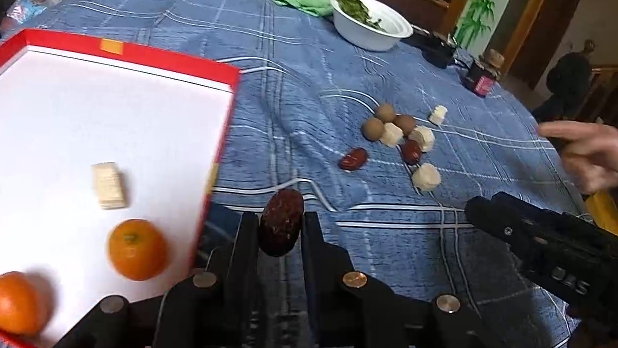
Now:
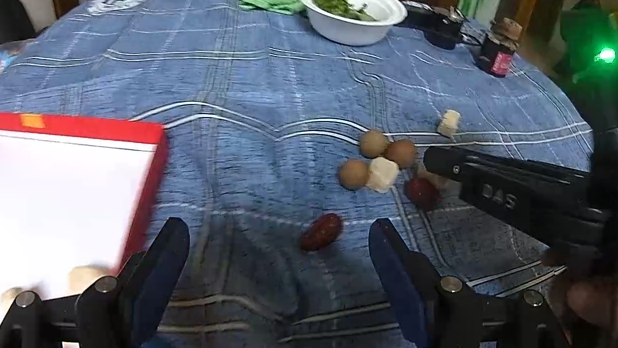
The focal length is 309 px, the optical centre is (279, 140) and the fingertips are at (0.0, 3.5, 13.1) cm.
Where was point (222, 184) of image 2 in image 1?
[287, 114]
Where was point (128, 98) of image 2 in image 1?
[199, 47]
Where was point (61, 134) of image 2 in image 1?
[140, 63]
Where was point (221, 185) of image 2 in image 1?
[286, 115]
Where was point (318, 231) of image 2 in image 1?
[352, 157]
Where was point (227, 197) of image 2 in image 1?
[292, 122]
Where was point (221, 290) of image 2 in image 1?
[290, 182]
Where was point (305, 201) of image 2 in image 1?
[342, 137]
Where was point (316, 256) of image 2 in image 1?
[351, 173]
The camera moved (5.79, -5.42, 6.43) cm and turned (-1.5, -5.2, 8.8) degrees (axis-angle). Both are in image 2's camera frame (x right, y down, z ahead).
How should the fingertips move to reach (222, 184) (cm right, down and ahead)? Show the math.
Match in image 1: (287, 114)
Lens distortion: small
Without the rotation = (287, 114) rotated by (1.5, 5.2, -8.8) degrees = (310, 103)
Parallax in x = 310 - 222 = 88 px
Pixels from centre = 310 - 279 = 31 px
Depth = (focal length * move right - pixels from centre * move ahead) / parallax = (309 * 5.79 - 31 * 6.43) / 88 = (1789.11 - 199.33) / 88 = 1589.78 / 88 = 18.1 cm
Right of the camera = (x - centre x) * depth / focal length = (222 - 279) * 18.1 / 309 = -3.3 cm
Down from the camera = (y - centre y) * depth / focal length = (184 - 140) * 18.1 / 309 = 2.6 cm
Offset = (right, down, depth) - fingertips = (-3.3, 2.6, 18.1) - (0.0, 3.5, 13.1) = (-3.3, -0.9, 5.0) cm
Between the fingers? no
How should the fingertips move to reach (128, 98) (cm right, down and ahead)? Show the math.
Match in image 1: (199, 47)
Lens distortion: too large to triangulate
Depth by eye ≈ 23.4 cm
Right of the camera ≈ -12.6 cm
Down from the camera ≈ -3.5 cm
Offset = (right, down, depth) - fingertips = (-12.6, -3.5, 23.4) - (0.0, 3.5, 13.1) = (-12.6, -7.0, 10.3) cm
Between the fingers? no
